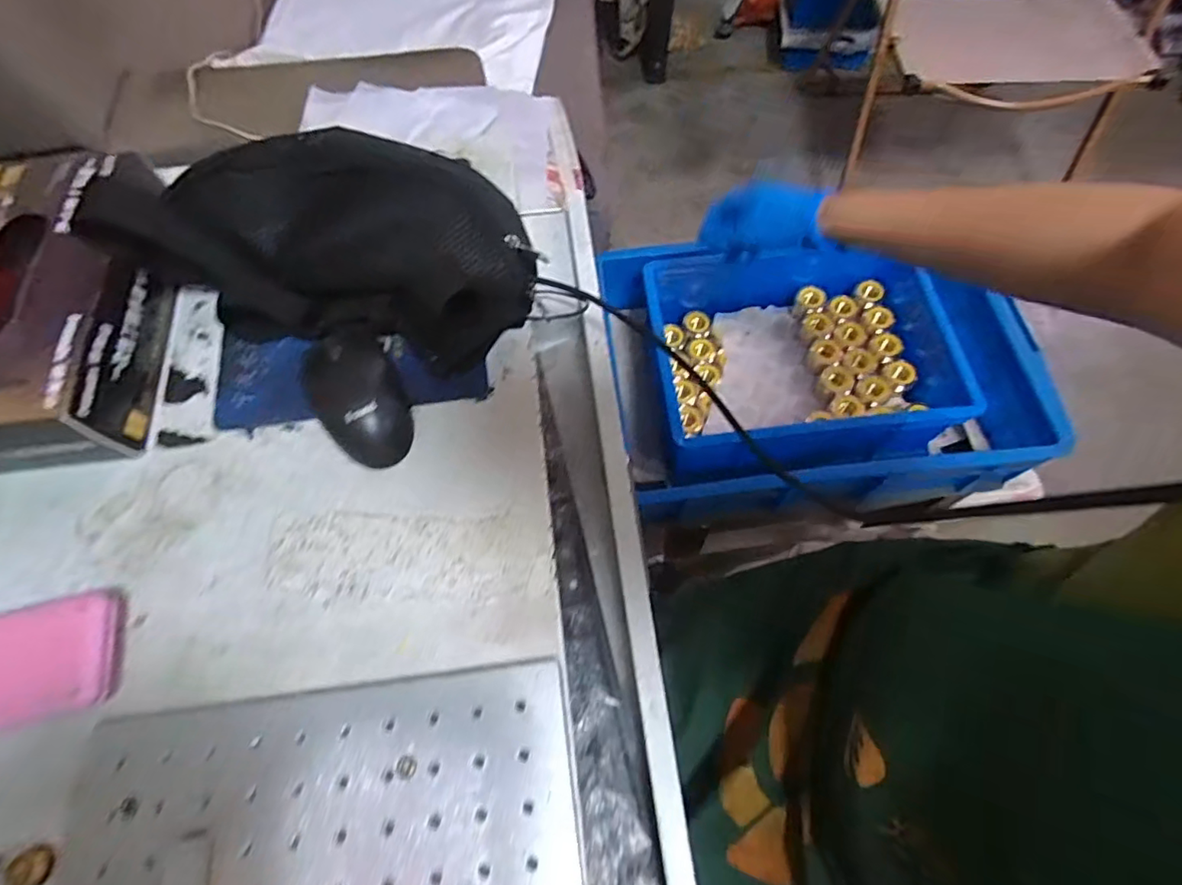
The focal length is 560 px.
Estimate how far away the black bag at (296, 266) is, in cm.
41.0
